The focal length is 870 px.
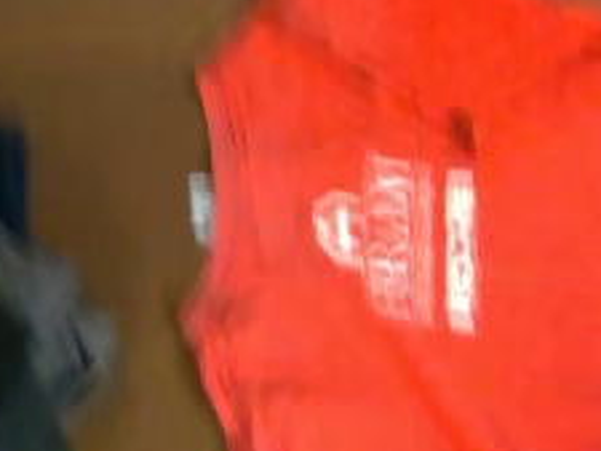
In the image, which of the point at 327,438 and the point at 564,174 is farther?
the point at 564,174

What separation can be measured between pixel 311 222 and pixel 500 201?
0.123m

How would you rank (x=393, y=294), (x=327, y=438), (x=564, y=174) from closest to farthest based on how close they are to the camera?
(x=327, y=438) < (x=393, y=294) < (x=564, y=174)

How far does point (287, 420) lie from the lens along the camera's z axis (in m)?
0.509

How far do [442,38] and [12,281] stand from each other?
333mm

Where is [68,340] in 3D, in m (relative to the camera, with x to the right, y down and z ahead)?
(-0.135, 0.066, 0.488)

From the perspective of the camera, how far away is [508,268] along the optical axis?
567 millimetres

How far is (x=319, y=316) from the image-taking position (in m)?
0.539

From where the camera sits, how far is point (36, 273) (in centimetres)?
49.0

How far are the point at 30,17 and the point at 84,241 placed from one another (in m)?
0.172

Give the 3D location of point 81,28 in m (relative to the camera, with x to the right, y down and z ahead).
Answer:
(-0.153, -0.138, 0.586)

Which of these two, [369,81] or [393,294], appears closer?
[393,294]

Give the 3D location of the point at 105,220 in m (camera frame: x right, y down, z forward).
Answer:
(-0.125, -0.003, 0.542)

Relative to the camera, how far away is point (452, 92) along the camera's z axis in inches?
23.70

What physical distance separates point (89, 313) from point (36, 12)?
22.2 cm

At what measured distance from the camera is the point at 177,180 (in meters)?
0.558

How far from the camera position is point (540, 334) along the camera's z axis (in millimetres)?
556

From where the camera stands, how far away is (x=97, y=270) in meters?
0.531

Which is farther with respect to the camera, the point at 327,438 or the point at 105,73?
the point at 105,73

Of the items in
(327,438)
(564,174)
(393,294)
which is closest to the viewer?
(327,438)

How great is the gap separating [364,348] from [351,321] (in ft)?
0.058

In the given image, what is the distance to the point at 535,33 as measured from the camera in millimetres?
626

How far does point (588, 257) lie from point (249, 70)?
24.6 cm
